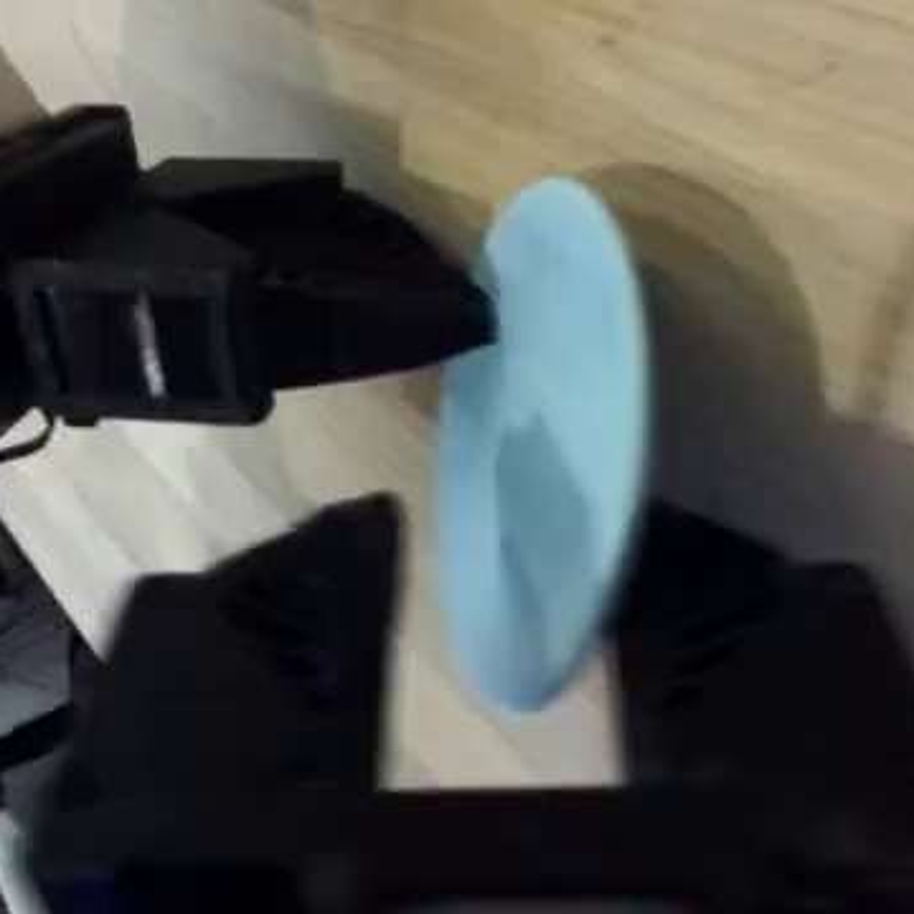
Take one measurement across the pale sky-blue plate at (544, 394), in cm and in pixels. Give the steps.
True size: about 11.0 cm
Opposite edges: (543, 181), (543, 707)
Size in pixels = 707 - 181 = 526 px
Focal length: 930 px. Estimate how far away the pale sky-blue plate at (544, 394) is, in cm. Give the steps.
Distance = focal length * true size / size in pixels = 930 * 11.0 / 526 = 19.4 cm
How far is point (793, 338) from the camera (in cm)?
18.2
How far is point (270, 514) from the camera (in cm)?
37.2
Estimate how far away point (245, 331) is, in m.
0.199
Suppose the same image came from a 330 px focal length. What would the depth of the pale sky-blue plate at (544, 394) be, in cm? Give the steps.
Distance = focal length * true size / size in pixels = 330 * 11.0 / 526 = 6.9 cm
